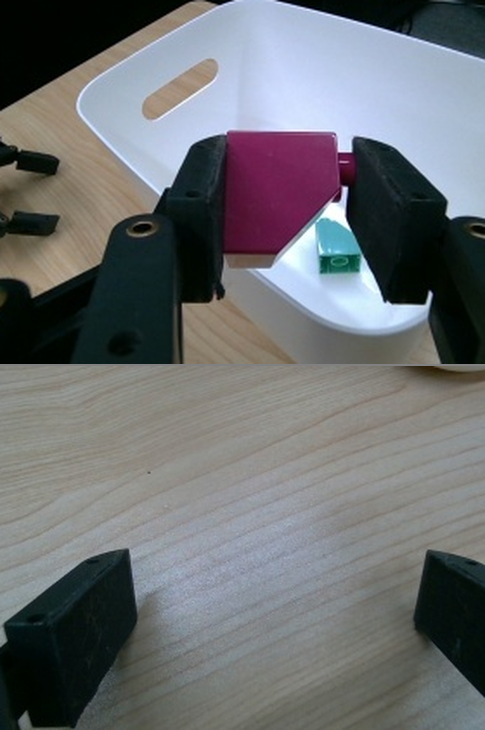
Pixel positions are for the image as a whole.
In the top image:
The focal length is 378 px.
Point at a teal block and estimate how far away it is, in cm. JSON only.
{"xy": [336, 250], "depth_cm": 27.6}
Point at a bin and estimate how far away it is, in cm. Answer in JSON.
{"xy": [413, 104], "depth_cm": 26.8}
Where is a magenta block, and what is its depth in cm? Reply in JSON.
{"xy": [274, 196], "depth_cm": 9.6}
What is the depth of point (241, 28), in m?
0.336
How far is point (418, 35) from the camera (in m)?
1.598
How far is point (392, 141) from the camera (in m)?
0.302
